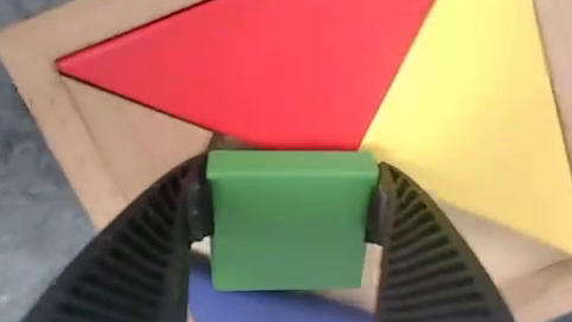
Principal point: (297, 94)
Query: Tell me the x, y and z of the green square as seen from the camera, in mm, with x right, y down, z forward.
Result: [-2, 24, 115]
